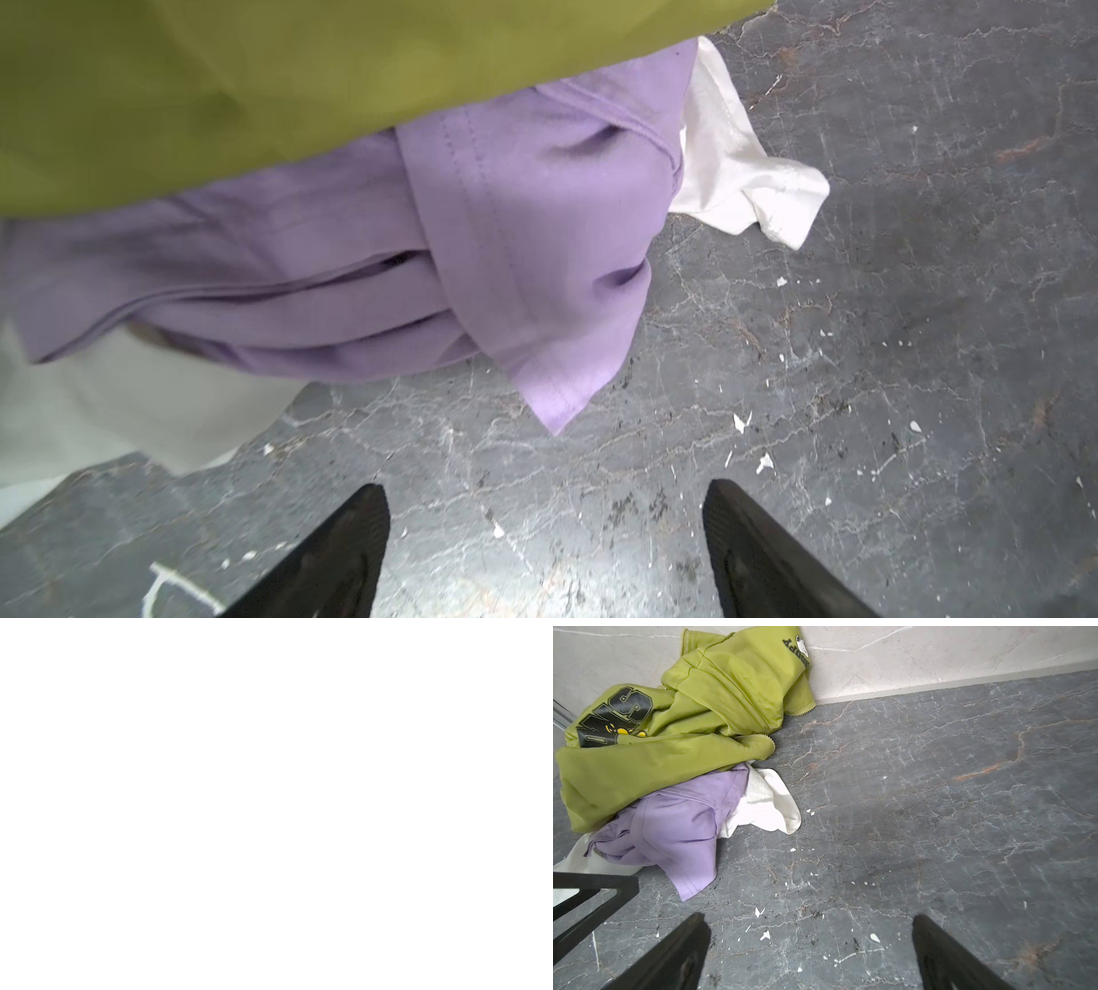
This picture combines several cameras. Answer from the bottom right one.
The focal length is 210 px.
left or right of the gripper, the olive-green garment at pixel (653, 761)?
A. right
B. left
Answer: B. left
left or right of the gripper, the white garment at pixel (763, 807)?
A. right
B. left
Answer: B. left
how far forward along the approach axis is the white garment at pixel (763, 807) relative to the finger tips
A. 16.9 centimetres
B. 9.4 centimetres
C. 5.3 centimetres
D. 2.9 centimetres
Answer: A. 16.9 centimetres
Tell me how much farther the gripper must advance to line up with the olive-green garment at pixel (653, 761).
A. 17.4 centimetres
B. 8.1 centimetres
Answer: A. 17.4 centimetres
